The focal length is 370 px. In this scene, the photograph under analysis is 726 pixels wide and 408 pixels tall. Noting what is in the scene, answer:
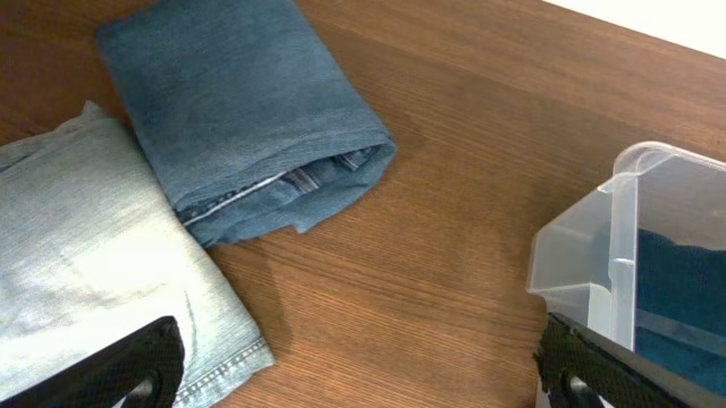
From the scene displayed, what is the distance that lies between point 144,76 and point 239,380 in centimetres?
26.7

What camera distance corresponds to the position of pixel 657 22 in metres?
0.450

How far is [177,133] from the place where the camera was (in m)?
0.297

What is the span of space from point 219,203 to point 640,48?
20.78 inches

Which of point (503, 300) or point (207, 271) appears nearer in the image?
point (207, 271)

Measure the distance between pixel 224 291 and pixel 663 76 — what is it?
548 millimetres

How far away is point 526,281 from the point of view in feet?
1.115

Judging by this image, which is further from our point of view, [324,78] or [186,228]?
[324,78]

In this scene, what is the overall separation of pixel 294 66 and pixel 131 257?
20.6 cm

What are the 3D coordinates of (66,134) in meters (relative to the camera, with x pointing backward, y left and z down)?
(-0.292, 0.239, -0.057)

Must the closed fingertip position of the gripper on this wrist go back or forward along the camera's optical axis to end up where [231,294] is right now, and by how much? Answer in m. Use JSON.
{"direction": "forward", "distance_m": 0.194}

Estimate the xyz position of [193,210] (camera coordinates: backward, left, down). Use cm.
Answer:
(-28.6, 13.3, 0.4)

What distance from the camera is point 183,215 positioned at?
285 mm

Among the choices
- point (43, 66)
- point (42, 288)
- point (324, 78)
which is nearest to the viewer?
point (42, 288)

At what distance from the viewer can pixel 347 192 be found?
33.2cm

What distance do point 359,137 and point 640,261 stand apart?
23.9cm

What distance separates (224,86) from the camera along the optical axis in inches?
12.36

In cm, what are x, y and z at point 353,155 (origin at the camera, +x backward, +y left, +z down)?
(-33.1, 1.0, -4.4)

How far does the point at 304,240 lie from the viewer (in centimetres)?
33.2

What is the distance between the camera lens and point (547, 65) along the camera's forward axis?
432 millimetres

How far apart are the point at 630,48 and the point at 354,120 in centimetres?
38.9

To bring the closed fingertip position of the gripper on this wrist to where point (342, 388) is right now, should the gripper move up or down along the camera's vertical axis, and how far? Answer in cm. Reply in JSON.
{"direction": "down", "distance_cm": 11.3}

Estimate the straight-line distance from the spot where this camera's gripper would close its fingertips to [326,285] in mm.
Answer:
231

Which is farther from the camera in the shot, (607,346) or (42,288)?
(42,288)

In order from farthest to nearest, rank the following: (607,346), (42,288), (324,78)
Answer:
(324,78)
(42,288)
(607,346)

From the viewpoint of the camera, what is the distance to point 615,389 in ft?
0.225

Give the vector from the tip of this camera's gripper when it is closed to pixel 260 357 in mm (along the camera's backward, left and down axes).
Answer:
(-192, 81, 86)
